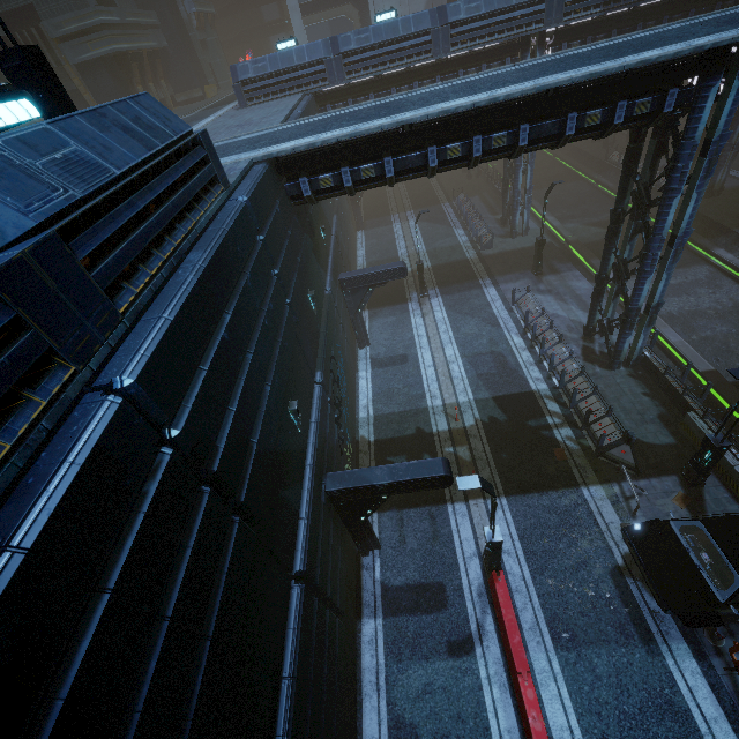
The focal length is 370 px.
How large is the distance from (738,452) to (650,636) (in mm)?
7356

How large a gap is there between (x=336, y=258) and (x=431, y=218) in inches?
716

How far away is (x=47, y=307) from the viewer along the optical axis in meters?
3.72

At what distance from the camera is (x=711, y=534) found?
10008mm

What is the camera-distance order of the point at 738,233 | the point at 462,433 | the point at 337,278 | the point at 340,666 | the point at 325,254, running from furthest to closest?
the point at 738,233 > the point at 337,278 > the point at 325,254 > the point at 462,433 > the point at 340,666

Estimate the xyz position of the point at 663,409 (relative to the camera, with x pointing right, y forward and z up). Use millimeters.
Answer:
(12414, 15609, -1683)

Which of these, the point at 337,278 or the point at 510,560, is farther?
the point at 337,278

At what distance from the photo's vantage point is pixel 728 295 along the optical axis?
21.1 m

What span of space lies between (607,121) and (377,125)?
690 centimetres

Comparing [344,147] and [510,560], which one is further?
[510,560]

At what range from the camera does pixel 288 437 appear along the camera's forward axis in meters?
9.02

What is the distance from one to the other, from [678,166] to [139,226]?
15072mm

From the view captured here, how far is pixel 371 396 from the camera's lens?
19609 millimetres

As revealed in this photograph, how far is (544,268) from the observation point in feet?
81.7

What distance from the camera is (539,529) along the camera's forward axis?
1321 cm

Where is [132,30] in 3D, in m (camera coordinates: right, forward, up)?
(-18.24, 28.41, 26.05)

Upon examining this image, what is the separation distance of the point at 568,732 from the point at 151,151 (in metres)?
16.0

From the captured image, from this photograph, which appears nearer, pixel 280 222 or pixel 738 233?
pixel 280 222

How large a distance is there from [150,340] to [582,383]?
1719 centimetres

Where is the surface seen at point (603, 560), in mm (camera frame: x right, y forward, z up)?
(7678, 12133, -6275)

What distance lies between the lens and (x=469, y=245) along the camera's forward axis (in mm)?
29328

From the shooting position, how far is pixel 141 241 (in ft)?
17.4

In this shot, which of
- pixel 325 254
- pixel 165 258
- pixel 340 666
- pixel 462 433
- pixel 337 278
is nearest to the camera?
pixel 165 258
